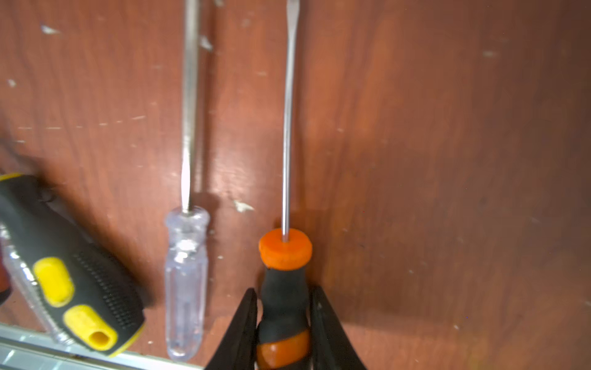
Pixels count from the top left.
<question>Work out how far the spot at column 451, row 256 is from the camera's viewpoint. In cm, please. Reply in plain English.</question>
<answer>The distance from the camera to the spot at column 451, row 256 is 8.1cm.</answer>
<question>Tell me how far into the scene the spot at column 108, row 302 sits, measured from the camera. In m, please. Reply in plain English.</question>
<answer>The spot at column 108, row 302 lies at roughly 0.088m from the camera.</answer>
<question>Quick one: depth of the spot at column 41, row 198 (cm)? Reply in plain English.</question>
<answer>The estimated depth of the spot at column 41, row 198 from the camera is 8.9cm.</answer>
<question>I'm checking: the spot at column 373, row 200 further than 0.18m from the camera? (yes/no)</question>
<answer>No</answer>
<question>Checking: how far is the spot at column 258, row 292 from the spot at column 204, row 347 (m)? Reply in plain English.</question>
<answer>The actual distance between the spot at column 258, row 292 and the spot at column 204, row 347 is close to 0.051m.</answer>
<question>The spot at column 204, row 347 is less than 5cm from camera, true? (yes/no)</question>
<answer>No</answer>
